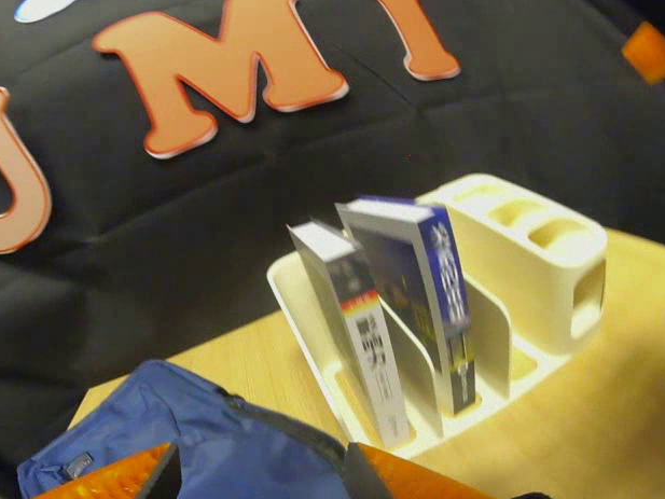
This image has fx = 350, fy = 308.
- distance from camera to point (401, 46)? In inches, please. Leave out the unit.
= 23.7
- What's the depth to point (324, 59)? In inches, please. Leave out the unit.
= 22.0
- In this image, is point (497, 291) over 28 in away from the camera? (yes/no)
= No.
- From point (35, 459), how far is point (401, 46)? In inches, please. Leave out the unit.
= 41.0
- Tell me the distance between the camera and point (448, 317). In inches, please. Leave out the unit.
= 11.4
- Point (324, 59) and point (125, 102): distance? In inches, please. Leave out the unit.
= 14.3
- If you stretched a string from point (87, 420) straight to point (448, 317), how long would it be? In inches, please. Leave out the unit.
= 19.2
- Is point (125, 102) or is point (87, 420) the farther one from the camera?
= point (125, 102)
